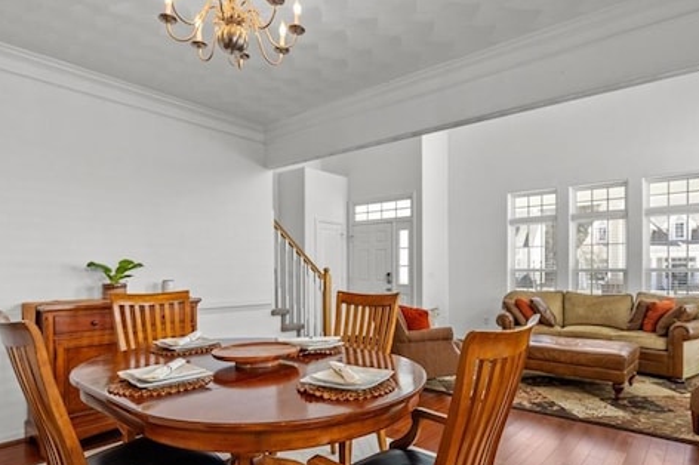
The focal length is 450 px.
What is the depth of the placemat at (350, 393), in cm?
145.6
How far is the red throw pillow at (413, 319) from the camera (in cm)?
442.2
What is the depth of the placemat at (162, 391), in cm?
149.8
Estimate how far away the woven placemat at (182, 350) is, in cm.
216.2
